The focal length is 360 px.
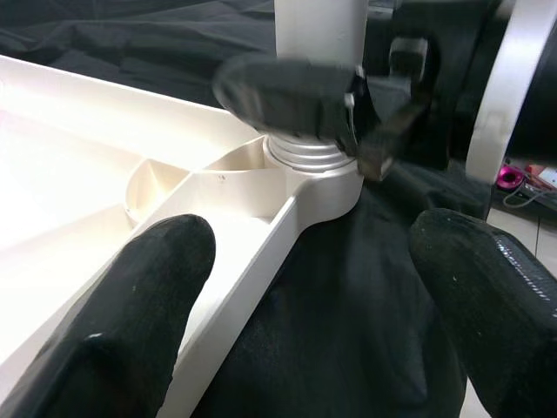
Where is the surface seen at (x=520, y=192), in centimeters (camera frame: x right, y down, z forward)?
(63.2, -3.9, 91.3)

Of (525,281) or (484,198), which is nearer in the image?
(525,281)

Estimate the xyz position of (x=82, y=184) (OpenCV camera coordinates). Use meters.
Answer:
(-0.107, -0.012, 0.191)

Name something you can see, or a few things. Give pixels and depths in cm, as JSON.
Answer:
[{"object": "corner socket", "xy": [314, 165], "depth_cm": 14.6}]

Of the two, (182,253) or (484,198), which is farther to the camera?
(484,198)

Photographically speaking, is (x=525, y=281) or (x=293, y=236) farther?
(x=293, y=236)

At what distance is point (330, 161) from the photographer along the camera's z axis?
14.6 cm

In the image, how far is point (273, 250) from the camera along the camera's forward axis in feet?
0.46

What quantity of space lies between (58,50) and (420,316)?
1.117ft

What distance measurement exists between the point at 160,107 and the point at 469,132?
161 mm

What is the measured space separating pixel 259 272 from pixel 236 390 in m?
0.04

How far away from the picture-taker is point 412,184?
18.3cm

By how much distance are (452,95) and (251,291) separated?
9.2 cm

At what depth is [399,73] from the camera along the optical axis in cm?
11.1

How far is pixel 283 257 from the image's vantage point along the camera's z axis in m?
0.15

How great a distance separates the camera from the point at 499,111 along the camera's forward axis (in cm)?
8.8

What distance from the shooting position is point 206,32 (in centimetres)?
29.5

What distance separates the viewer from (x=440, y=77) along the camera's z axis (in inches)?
3.96
